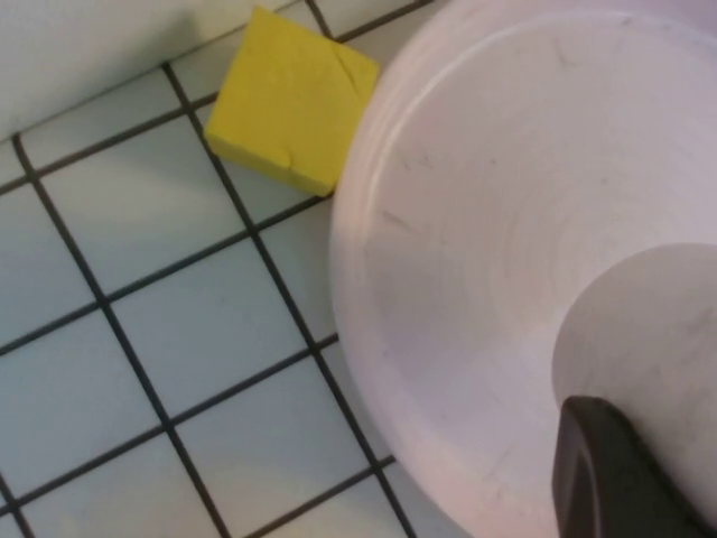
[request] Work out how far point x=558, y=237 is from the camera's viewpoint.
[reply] 229 mm
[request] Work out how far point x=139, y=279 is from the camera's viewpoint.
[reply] 233 mm
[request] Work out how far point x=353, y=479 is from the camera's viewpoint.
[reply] 234 mm
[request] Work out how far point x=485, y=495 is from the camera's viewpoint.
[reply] 216 mm
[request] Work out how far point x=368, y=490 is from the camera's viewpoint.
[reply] 235 mm
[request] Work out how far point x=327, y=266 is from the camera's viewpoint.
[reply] 239 mm
